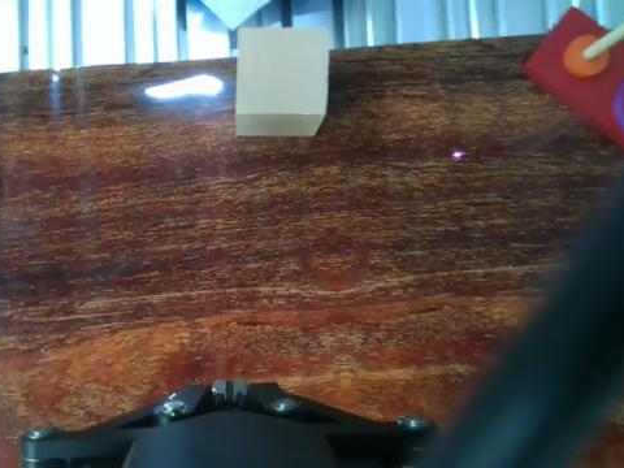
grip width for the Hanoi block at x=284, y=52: 2 inches
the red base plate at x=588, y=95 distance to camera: 17 inches
